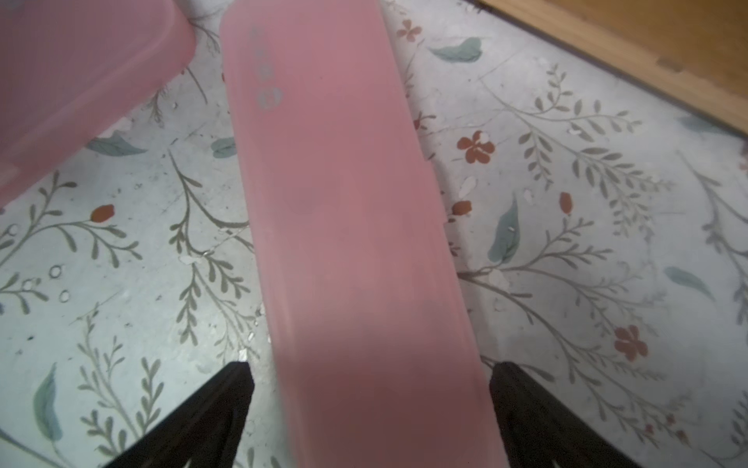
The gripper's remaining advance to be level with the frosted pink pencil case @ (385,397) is 0.007 meters.
